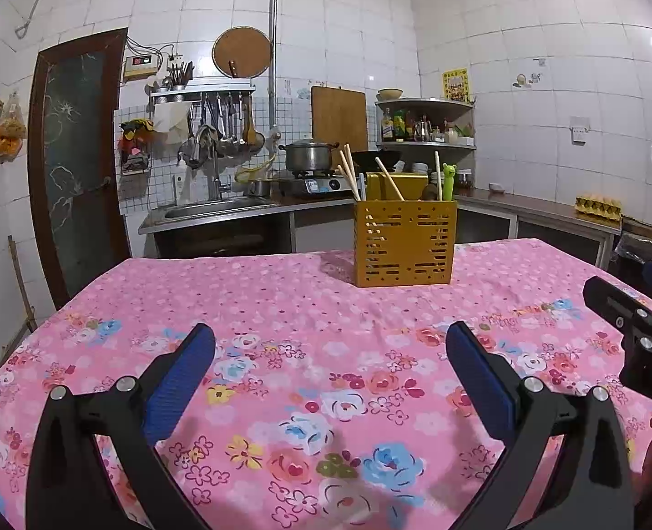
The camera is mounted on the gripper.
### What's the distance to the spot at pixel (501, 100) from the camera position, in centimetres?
Around 142.1 centimetres

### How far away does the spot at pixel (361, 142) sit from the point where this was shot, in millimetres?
Around 1828 millimetres

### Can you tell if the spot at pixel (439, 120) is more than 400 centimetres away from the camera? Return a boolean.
False

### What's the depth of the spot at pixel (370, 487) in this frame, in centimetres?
Around 13.5 centimetres

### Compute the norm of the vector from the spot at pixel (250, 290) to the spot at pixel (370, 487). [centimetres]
Around 32.4 centimetres

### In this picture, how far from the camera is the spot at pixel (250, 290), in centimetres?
Around 40.8 centimetres

